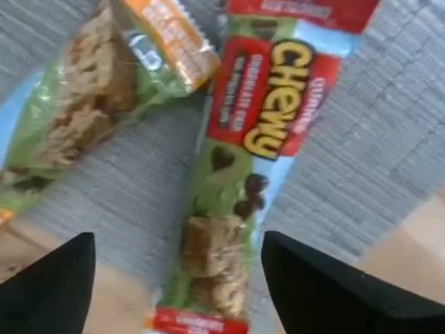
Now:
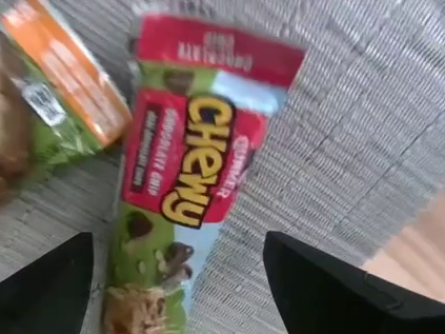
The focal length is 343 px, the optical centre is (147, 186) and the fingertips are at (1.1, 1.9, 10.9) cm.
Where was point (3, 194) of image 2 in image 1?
[107, 131]
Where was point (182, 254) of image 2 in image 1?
[258, 185]
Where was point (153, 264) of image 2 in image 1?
[233, 194]
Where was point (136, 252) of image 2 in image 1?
[218, 183]
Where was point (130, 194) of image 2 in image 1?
[216, 130]
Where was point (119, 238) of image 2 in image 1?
[203, 171]
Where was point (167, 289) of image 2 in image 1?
[244, 216]
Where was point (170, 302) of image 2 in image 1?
[245, 231]
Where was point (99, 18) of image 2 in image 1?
out of view
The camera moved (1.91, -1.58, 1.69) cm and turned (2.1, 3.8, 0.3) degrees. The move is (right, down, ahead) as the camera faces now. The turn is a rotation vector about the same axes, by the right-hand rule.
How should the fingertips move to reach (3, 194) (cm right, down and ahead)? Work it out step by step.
In image 1: (107, 131)
Lens distortion: small
Corrected for the turn = (107, 131) rotated by (-2.1, -3.8, -0.3) degrees = (84, 144)
Parallax in x = 84 - 3 = 81 px
Pixels from centre = 84 - 147 = -63 px
Depth = (focal length × move right - pixels from centre × move ahead) / parallax = (343 × 1.91 - (-63) × 1.69) / 81 = (655.13 - (-106.47)) / 81 = 761.6 / 81 = 9.4 cm
Right of the camera = (x - centre x) × depth / focal length = (3 - 147) × 9.4 / 343 = -3.9 cm
Down from the camera = (y - centre y) × depth / focal length = (194 - 186) × 9.4 / 343 = 0.2 cm
Offset = (right, down, depth) - fingertips = (-3.9, 0.2, 9.4) - (1.1, 1.9, 10.9) = (-5.0, -1.7, -1.5) cm
Between the fingers? no
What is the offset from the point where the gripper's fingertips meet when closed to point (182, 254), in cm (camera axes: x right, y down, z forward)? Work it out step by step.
In image 1: (258, 185)
Lens distortion: small
Corrected for the turn = (258, 185) rotated by (-2.1, -3.8, -0.3) degrees = (233, 197)
Parallax in y = 197 - 254 = -57 px
Pixels from centre = 197 - 186 = 11 px
Depth = (focal length × move down - pixels from centre × move ahead) / parallax = (343 × (-1.58) - 11 × 1.69) / (-57) = (-541.94 - 18.59) / (-57) = -560.53 / (-57) = 9.8 cm
Right of the camera = (x - centre x) × depth / focal length = (182 - 147) × 9.8 / 343 = 1.0 cm
Down from the camera = (y - centre y) × depth / focal length = (254 - 186) × 9.8 / 343 = 1.9 cm
Offset = (right, down, depth) - fingertips = (1.0, 1.9, 9.8) - (1.1, 1.9, 10.9) = (-0.1, 0.0, -1.1) cm
Between the fingers? yes
